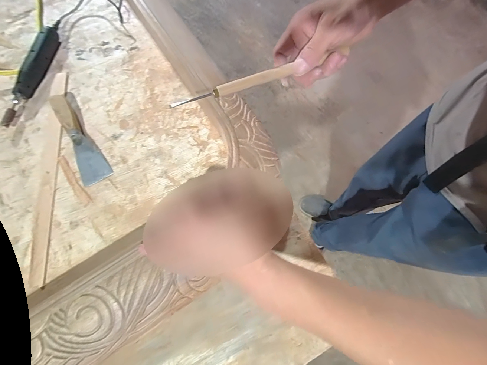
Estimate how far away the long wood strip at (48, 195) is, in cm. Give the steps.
Edges: (59, 72), (34, 290)
Real size across the line of sight ≈ 35.0 cm
Apparent size = √((59 - 34)² + (290 - 72)²) = 219 px
Focal length ≈ 230 px
Depth = focal length · real size / apparent size = 230 · 35.0 / 219 = 36.8 cm
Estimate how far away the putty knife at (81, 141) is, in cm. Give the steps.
Edges: (56, 95), (99, 181)
Real size across the line of sight ≈ 15.4 cm
Apparent size = √((99 - 56)² + (181 - 95)²) = 96 px
Depth = focal length · real size / apparent size = 230 · 15.4 / 96 = 36.9 cm
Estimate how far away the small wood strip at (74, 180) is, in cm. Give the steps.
Edges: (58, 157), (88, 204)
Real size across the line of sight ≈ 8.5 cm
Apparent size = √((88 - 58)² + (204 - 157)²) = 56 px
Depth = focal length · real size / apparent size = 230 · 8.5 / 56 = 34.9 cm
